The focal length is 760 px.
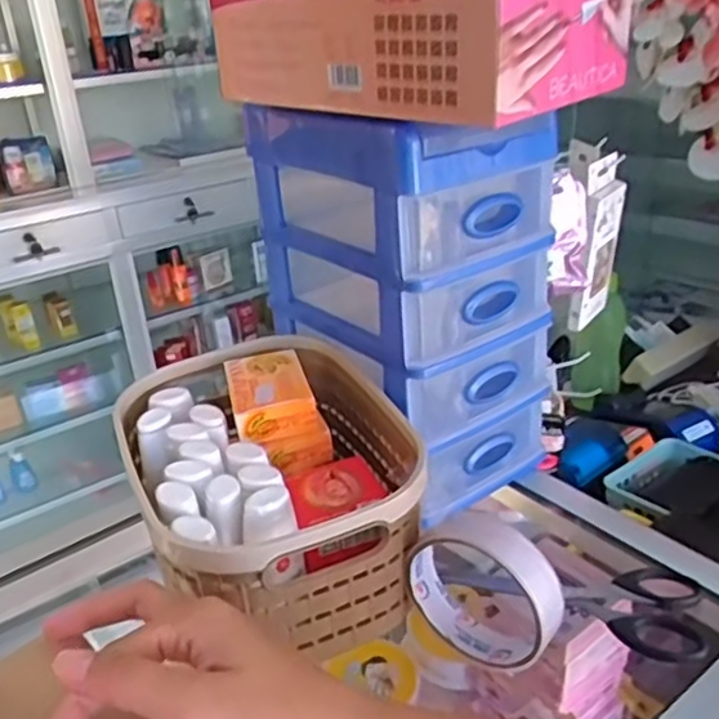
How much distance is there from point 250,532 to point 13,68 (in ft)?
5.169

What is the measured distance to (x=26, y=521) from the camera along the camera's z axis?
1817mm

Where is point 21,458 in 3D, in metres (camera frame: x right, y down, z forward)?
(-0.791, 0.231, 1.784)

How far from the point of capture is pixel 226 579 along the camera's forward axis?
37.9 centimetres

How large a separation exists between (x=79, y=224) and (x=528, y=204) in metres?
1.354

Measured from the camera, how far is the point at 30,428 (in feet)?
5.910

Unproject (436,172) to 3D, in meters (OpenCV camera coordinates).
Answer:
(0.045, -0.111, 0.452)

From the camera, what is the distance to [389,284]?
0.463 m

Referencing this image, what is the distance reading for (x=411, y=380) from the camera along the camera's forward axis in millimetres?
476

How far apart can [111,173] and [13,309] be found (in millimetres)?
432

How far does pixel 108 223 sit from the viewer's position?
1.682m

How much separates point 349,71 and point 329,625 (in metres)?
0.300

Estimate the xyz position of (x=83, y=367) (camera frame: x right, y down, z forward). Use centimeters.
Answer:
(-65.2, 2.0, 179.9)

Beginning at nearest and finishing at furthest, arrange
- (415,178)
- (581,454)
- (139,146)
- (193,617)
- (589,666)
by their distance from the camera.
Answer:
(193,617) → (415,178) → (589,666) → (581,454) → (139,146)

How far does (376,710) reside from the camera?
0.950ft

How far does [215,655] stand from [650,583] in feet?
1.009

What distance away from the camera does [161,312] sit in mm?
1908

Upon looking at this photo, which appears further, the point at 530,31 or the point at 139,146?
the point at 139,146

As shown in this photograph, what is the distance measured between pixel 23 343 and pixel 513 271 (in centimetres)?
141.9

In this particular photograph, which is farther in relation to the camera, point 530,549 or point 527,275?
point 527,275

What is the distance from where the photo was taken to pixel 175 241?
1.825 meters

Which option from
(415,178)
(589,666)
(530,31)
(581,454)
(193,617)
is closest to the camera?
(193,617)

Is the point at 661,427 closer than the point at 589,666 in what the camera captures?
No
